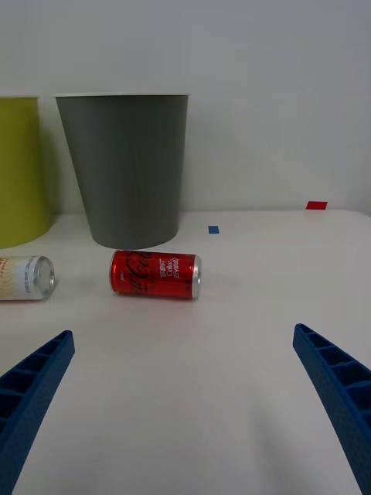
- foreground pick, the red can @ (155,274) vs the gray bin @ (127,166): red can
- the gray bin @ (127,166) to the red can @ (155,274) straight line (cm): 17.5
- the orange-and-white can @ (25,278) to the light green bin @ (21,170) dist (cm): 22.0
